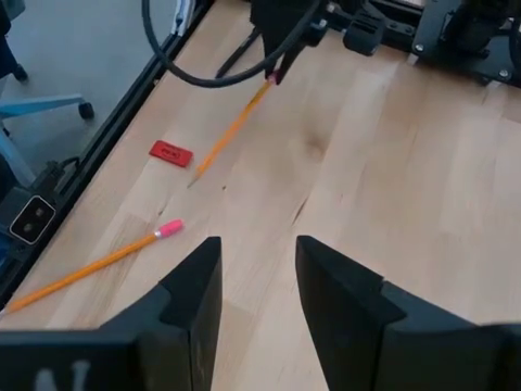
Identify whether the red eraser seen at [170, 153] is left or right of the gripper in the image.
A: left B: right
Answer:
A
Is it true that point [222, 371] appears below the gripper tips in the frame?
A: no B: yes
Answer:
B
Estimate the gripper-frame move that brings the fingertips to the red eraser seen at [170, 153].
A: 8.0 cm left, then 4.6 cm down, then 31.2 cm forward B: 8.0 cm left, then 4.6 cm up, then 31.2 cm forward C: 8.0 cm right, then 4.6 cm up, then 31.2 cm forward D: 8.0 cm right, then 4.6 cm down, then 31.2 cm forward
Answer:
A
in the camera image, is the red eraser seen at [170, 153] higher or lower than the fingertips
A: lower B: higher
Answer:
B
